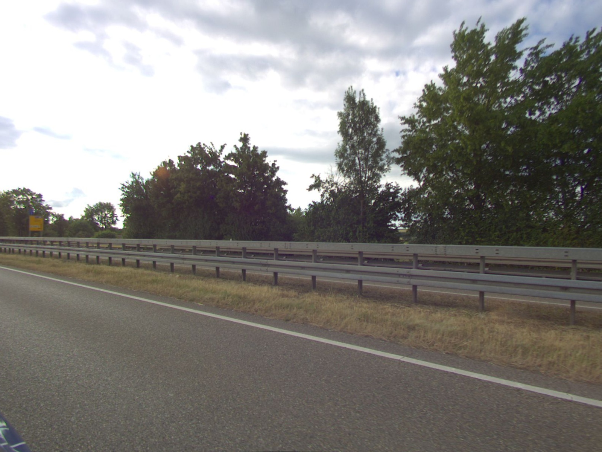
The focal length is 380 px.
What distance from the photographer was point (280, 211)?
2730 cm

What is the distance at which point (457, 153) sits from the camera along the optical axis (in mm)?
17556

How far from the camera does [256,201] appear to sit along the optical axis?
2737cm

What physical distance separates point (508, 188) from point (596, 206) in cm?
325

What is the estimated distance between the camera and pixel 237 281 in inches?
453

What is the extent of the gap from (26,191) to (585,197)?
271 feet

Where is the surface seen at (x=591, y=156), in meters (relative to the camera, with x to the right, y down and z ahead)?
(11.58, -2.72, 15.51)

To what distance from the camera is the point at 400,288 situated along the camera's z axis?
952 centimetres

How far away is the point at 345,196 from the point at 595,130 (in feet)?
39.7

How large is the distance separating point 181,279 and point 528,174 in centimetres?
1583

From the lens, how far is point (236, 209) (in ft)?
98.9

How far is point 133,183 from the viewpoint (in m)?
40.3

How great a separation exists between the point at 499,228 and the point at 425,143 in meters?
5.28

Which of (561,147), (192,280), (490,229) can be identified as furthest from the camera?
(490,229)

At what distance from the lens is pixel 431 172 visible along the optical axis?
72.4ft

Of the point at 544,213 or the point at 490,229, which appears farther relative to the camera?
the point at 490,229

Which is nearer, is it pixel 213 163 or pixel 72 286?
pixel 72 286

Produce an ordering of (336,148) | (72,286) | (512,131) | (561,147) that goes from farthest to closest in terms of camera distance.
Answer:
(336,148) > (512,131) > (561,147) > (72,286)

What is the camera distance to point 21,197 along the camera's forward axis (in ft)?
223

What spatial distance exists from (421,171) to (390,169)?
2.98 meters

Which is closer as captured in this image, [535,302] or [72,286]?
[535,302]

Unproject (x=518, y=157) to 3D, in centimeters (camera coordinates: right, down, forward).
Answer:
(940, -289, 1664)

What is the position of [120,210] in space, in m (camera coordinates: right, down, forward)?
(-19.18, -1.62, 39.02)
